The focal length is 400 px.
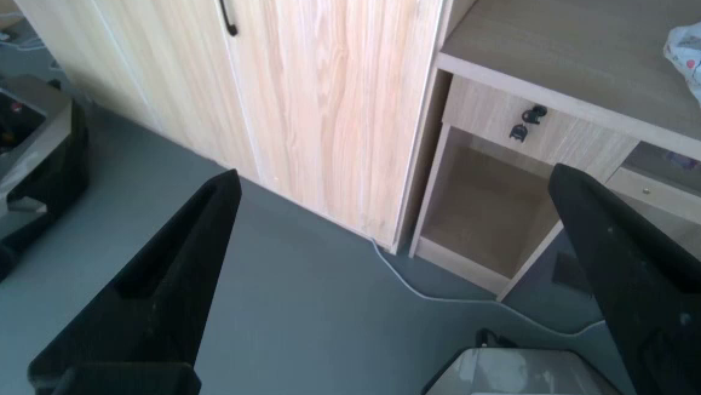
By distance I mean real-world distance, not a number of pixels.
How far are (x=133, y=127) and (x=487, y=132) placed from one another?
1291mm

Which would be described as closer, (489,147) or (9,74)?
(489,147)

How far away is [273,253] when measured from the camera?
117.4cm

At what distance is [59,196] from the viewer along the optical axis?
1174 millimetres

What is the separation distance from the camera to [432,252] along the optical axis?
3.666 ft

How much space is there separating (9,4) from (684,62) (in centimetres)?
228.1

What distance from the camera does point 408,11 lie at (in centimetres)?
60.0

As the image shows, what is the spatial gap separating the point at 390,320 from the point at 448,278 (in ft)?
0.712

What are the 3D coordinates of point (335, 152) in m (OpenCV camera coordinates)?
(-0.034, -0.104, 0.923)

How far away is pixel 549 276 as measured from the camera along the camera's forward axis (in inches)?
45.65

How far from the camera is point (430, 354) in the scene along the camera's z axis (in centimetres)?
101.8

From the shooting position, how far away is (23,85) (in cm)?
121.2

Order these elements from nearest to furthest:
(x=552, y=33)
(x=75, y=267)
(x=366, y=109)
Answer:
(x=552, y=33) < (x=366, y=109) < (x=75, y=267)

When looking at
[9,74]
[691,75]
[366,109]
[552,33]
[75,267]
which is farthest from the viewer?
[9,74]

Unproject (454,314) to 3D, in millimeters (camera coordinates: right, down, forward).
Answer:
(284, 320, 1084)

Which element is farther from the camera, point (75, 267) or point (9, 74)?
point (9, 74)

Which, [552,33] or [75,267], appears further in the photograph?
[75,267]

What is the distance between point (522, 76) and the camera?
0.594 meters

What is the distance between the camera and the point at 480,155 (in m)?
1.273

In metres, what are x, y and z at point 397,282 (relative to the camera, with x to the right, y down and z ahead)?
(0.134, 0.245, 1.136)

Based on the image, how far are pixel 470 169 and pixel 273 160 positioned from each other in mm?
605

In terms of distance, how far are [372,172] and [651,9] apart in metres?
0.617

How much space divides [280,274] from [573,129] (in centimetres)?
82.2
